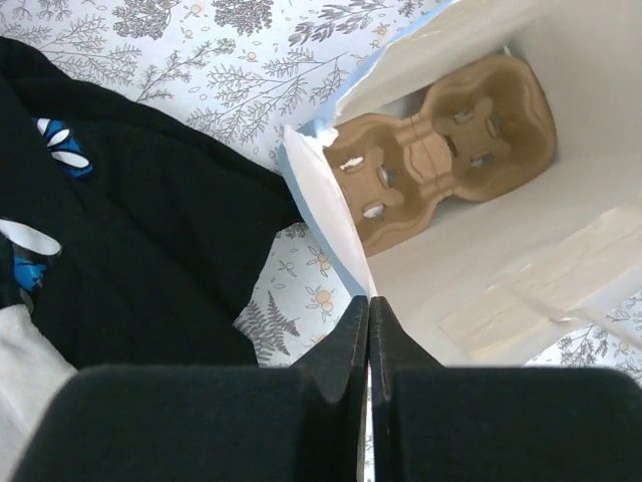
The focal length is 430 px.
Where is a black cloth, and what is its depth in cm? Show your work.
Pixel: (165, 216)
Endpoints: (39, 328), (149, 108)
Apparent span = √((149 - 39)² + (328 - 108)²) = 246 px
Real span ≈ 19.9 cm
Distance = focal length × real span / apparent span = 430 × 19.9 / 246 = 34.8 cm
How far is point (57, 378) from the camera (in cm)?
30.9
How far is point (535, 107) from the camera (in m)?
0.327
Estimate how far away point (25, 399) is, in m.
0.291
